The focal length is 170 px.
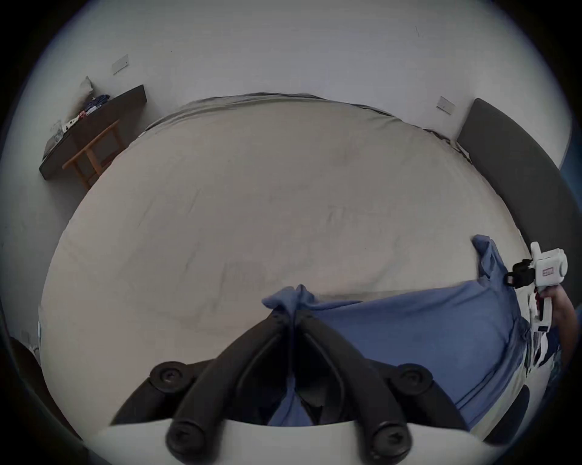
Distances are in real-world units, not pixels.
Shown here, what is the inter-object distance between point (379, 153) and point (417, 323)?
0.44 metres

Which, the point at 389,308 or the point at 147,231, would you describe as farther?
the point at 147,231

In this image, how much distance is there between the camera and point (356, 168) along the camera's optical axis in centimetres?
35.8

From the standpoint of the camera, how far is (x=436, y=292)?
7.83 inches

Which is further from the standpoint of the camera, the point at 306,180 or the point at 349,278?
the point at 306,180

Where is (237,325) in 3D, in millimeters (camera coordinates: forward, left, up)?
(168, 60, -103)

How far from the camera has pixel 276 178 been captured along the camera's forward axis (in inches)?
12.26

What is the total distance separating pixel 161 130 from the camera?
0.48 meters

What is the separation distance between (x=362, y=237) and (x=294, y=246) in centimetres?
10.7

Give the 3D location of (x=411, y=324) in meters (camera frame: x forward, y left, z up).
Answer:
(0.182, -0.169, -0.128)

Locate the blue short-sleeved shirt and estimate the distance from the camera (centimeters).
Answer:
(409, 334), 17.6 centimeters

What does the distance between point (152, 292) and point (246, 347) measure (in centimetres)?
19.8

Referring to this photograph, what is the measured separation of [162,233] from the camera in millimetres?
226

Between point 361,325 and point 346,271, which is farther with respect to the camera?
point 346,271

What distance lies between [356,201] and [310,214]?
96 mm

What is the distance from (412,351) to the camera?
0.533 ft

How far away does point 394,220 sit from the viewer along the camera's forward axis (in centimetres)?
27.8

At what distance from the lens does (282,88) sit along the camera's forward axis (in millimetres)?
733
